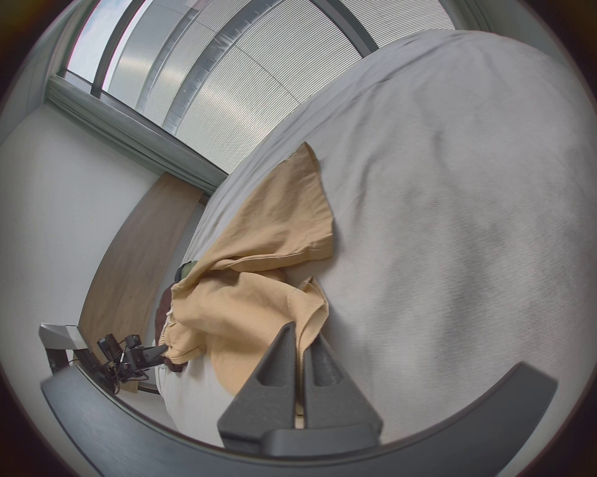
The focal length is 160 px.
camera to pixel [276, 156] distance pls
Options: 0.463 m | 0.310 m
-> 0.463 m
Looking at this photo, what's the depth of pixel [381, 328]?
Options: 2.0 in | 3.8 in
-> 3.8 in
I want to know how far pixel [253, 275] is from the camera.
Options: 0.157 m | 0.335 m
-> 0.157 m
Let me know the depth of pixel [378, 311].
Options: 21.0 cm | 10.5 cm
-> 10.5 cm
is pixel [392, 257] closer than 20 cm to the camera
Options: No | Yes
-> Yes
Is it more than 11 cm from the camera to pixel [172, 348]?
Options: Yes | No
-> Yes
